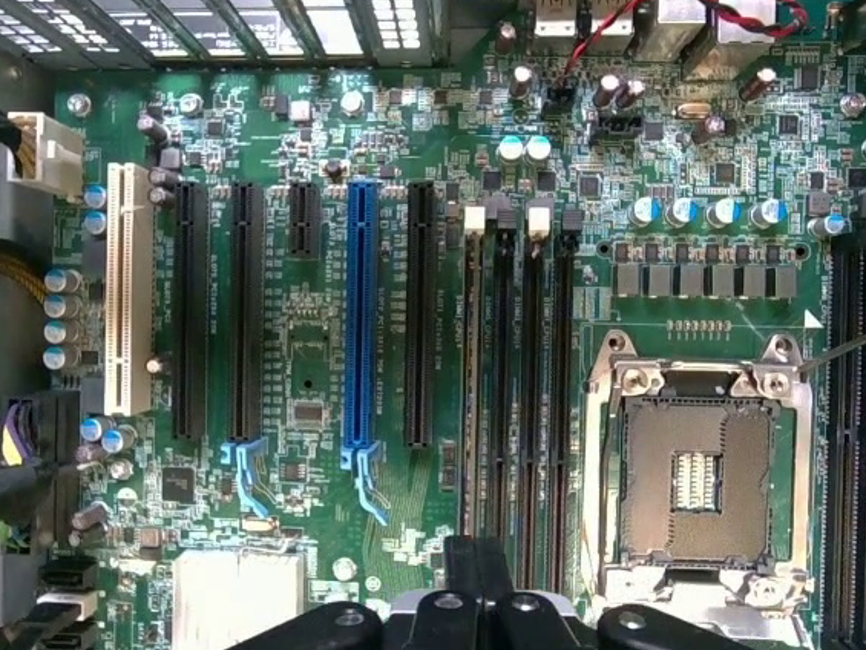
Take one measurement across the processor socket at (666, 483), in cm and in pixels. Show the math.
Physical size: about 7.7 cm
Endpoints: (584, 482), (809, 486)
Size in the image = sqrt((809 - 584)^2 + (486 - 482)^2) = 225 px
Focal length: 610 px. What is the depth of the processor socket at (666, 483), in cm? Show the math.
Depth = focal length * physical size / size in the image = 610 * 7.7 / 225 = 20.9 cm
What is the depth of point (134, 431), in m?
0.218
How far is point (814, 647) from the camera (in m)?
0.204
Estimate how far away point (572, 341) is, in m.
0.210
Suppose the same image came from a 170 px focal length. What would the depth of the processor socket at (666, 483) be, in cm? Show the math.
Depth = focal length * physical size / size in the image = 170 * 7.7 / 225 = 5.8 cm
